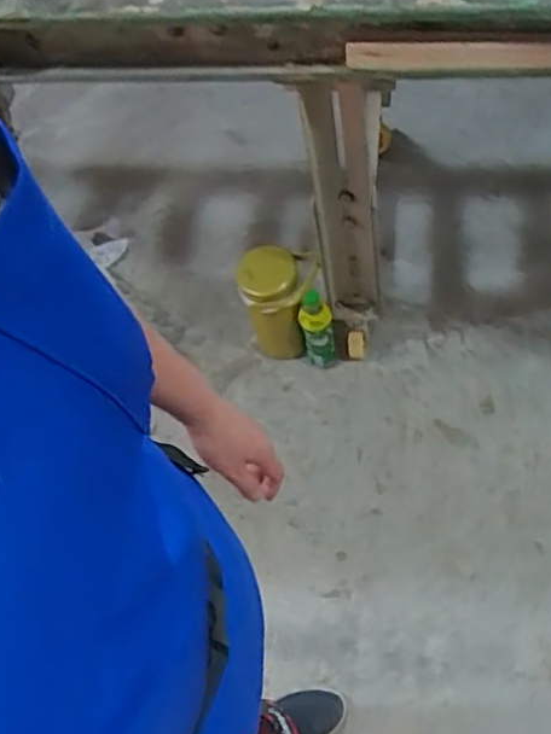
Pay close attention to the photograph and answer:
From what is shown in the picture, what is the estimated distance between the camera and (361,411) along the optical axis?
4.851ft

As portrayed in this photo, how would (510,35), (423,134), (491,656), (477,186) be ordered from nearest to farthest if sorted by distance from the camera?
(510,35)
(491,656)
(477,186)
(423,134)

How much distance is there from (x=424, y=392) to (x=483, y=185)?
57.5cm

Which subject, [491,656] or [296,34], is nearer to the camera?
[296,34]

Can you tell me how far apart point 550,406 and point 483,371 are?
154 mm

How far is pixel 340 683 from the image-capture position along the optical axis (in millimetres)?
1164

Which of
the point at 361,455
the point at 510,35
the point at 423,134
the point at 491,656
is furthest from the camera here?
the point at 423,134

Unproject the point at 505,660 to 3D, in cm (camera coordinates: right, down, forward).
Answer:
(40.8, 52.2, 113.5)

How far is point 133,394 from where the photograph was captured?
0.883ft

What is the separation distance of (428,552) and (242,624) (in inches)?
36.68

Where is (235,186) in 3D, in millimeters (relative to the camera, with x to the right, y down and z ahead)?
(-82, -417, 1787)

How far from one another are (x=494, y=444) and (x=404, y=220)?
0.573 m

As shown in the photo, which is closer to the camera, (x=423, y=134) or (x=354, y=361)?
(x=354, y=361)

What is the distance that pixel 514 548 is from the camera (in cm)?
123.1

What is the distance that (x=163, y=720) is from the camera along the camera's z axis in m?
0.314

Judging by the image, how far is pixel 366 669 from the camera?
1175mm

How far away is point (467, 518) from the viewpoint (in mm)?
1305

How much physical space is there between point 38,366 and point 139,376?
52 millimetres

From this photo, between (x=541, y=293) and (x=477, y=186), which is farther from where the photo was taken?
(x=477, y=186)

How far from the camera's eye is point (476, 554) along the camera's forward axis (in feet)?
4.055

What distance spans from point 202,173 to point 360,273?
646 mm

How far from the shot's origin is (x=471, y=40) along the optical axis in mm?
935

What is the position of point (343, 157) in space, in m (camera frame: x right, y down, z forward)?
(0.117, -0.318, 1.151)
